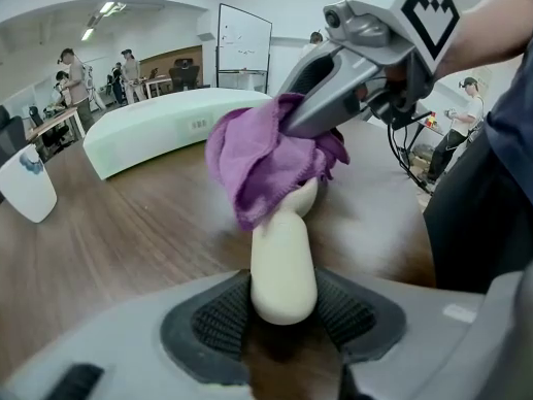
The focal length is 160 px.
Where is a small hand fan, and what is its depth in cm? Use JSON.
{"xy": [284, 265], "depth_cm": 8.8}
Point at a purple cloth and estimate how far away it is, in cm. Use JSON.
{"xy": [266, 160], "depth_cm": 11.2}
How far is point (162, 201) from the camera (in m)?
0.147
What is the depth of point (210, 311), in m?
0.053
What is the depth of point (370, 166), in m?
0.255
